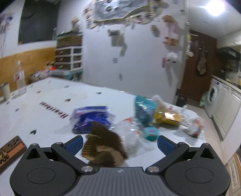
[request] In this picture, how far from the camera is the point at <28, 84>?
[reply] about 1100 millimeters
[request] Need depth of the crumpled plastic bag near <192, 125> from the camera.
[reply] about 328 millimeters
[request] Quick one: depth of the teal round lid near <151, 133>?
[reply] about 314 millimeters
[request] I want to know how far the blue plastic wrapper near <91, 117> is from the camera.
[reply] about 342 millimeters
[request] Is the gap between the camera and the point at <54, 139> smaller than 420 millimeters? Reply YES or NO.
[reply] YES
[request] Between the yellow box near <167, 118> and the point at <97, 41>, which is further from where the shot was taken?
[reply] the point at <97, 41>
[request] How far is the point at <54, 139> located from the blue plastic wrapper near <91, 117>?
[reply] about 135 millimeters
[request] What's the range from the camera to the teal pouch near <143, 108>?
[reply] about 338 millimeters
